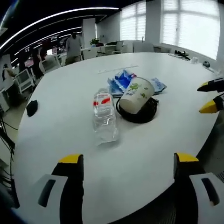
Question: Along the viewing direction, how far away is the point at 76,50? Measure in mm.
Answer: The point at 76,50 lies at roughly 2225 mm from the camera.

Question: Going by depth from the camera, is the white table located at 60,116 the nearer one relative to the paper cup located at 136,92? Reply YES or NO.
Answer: NO

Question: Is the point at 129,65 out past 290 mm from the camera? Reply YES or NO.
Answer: YES

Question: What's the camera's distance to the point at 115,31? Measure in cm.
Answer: The point at 115,31 lies at roughly 393.5 cm from the camera.

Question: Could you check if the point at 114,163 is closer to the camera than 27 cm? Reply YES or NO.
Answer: YES

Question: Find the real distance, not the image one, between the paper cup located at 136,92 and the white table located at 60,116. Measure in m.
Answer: Measured point to point, the paper cup located at 136,92 and the white table located at 60,116 are 0.246 m apart.

